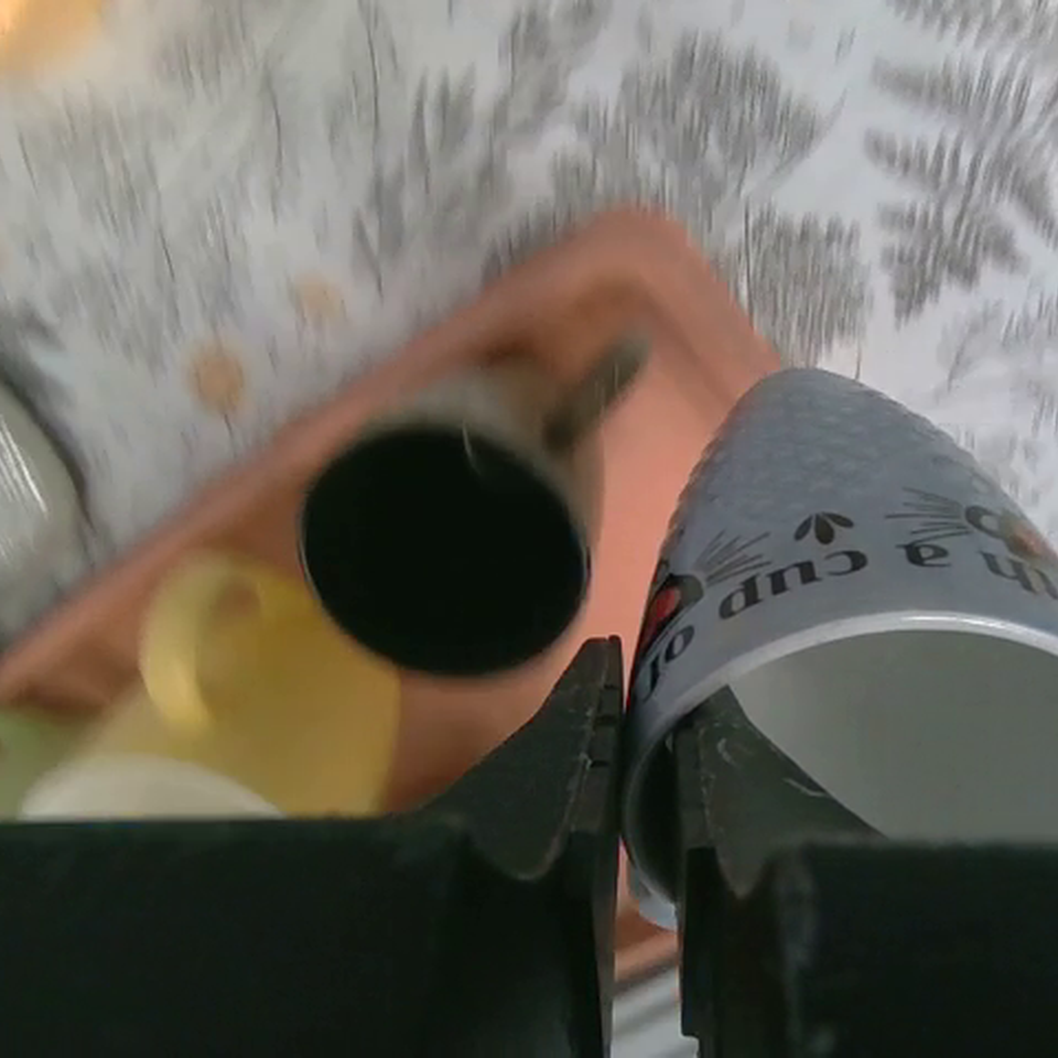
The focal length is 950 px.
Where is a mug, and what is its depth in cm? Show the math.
Pixel: (452, 505)
Opposite edges: (338, 456), (596, 522)
Span in pixels = √((596 - 338)² + (522 - 456)²) = 266 px
True span ≈ 5.7 cm
Distance from the camera = focal length · true span / span in pixels = 950 · 5.7 / 266 = 20.4 cm
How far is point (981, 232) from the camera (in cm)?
27.4
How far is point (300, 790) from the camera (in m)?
0.238
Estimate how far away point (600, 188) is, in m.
0.274
